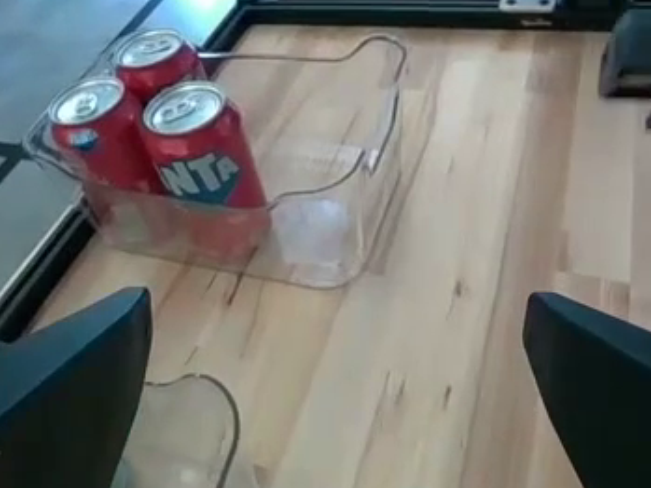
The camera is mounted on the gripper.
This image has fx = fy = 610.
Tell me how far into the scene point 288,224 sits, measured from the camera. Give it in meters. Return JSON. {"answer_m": 0.382}
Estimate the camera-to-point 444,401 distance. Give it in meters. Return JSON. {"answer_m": 0.364}
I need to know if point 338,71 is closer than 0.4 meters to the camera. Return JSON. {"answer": false}
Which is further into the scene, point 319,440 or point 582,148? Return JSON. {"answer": "point 582,148"}
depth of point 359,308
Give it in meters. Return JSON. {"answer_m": 0.415}
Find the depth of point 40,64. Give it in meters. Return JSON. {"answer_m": 2.520}
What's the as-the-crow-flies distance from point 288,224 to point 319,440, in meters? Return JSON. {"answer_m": 0.131}
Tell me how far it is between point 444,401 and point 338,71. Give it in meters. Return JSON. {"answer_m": 0.361}
